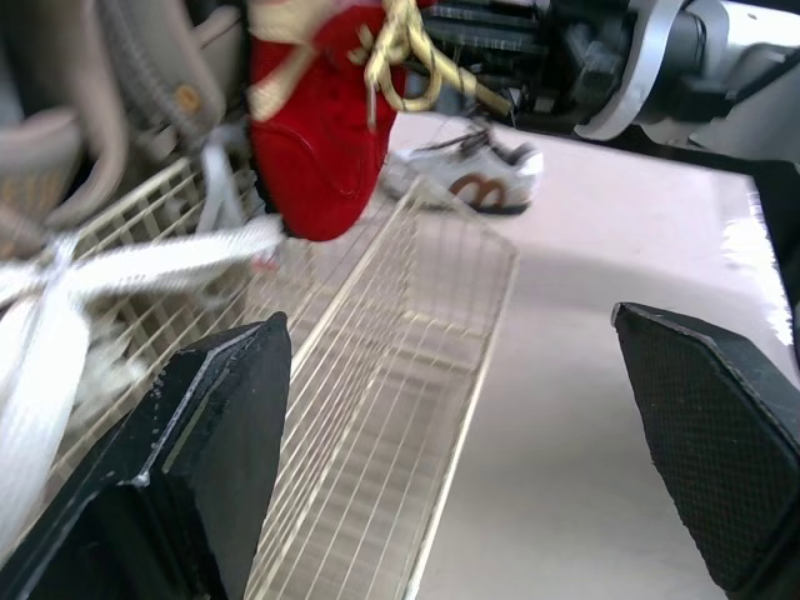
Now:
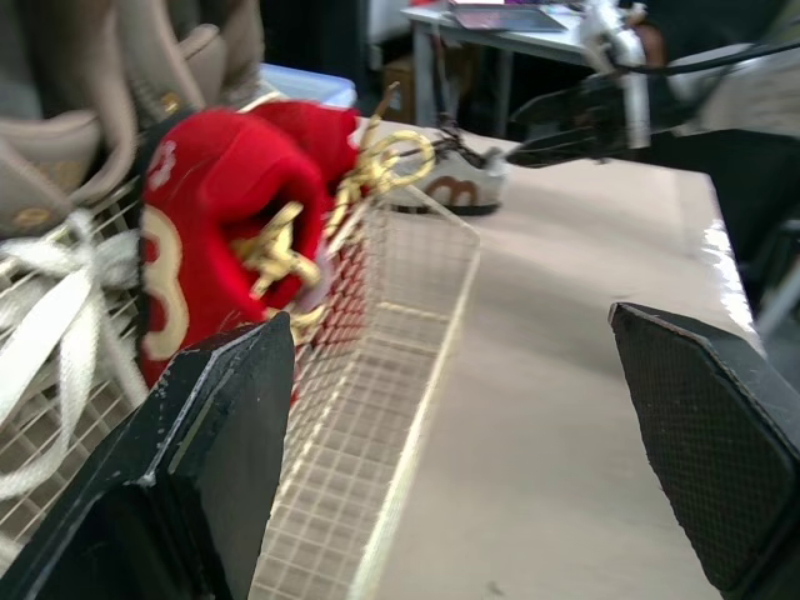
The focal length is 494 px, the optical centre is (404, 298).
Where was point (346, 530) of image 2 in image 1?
[366, 568]
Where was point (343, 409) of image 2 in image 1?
[363, 430]
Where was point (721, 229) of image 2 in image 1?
[764, 234]
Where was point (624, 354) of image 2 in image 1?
on the gripper
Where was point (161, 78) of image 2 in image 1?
[174, 67]
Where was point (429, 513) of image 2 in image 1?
[457, 551]
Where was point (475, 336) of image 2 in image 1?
[505, 351]
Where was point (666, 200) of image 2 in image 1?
[707, 204]
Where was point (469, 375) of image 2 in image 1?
[499, 394]
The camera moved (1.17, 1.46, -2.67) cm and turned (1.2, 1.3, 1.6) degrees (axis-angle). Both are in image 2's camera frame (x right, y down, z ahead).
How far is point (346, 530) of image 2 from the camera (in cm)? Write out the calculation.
Match in image 1: (366, 568)
Lens distortion: small
With the camera's turn undone = (366, 568) rotated by (-1.2, -1.3, -1.6) degrees = (362, 583)
Disparity in y = 583 - 530 = 53 px
Pixels from centre = 583 - 298 = 285 px
Depth = (focal length * move down - pixels from centre * move ahead) / disparity = (494 * 1.46 - 285 * (-2.67)) / 53 = (721.24 - (-760.95)) / 53 = 1482.19 / 53 = 28.0 cm
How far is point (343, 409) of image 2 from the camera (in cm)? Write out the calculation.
Match in image 1: (363, 430)
Lens distortion: small
With the camera's turn undone = (363, 430) rotated by (-1.2, -1.3, -1.6) degrees = (355, 443)
Disparity in y = 443 - 409 = 34 px
Pixels from centre = 443 - 298 = 145 px
Depth = (focal length * move down - pixels from centre * move ahead) / disparity = (494 * 1.46 - 145 * (-2.67)) / 34 = (721.24 - (-387.15)) / 34 = 1108.39 / 34 = 32.6 cm
